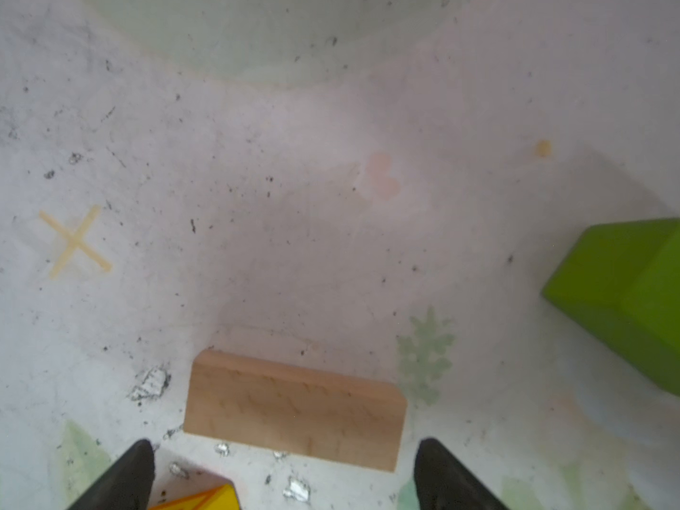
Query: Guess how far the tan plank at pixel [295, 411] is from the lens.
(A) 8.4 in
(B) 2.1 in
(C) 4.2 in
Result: C
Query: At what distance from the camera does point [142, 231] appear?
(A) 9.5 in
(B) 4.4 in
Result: B
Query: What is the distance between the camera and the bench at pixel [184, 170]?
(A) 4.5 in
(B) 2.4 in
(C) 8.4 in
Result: A
